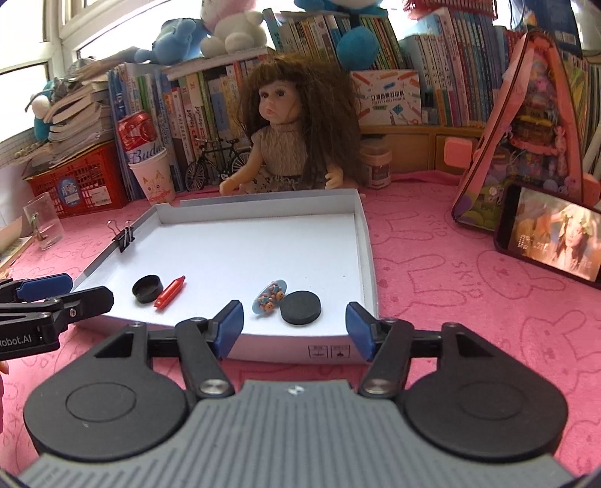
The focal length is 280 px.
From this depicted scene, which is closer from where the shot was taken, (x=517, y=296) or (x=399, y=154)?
(x=517, y=296)

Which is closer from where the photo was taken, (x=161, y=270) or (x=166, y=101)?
(x=161, y=270)

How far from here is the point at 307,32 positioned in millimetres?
410

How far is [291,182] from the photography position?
41.5 centimetres

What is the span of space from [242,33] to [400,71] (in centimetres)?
28.7

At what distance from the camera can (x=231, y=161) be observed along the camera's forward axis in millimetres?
502

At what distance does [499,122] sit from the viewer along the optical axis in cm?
21.8

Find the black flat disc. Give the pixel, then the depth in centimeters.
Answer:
(302, 308), 22.0 centimeters

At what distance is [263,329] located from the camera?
0.701 feet

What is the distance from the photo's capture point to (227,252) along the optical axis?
31.3 centimetres

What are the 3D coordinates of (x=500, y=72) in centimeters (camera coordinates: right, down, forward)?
(39.2, -32.3, 35.9)

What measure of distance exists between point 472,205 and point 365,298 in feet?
0.616

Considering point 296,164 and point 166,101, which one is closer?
point 296,164

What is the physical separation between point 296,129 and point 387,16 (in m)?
0.345

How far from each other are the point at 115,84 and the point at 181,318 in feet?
1.620

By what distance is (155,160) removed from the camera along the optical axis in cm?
43.7

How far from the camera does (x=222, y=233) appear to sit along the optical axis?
0.353 m

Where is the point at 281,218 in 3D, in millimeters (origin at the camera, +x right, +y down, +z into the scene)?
(-21, -28, 365)
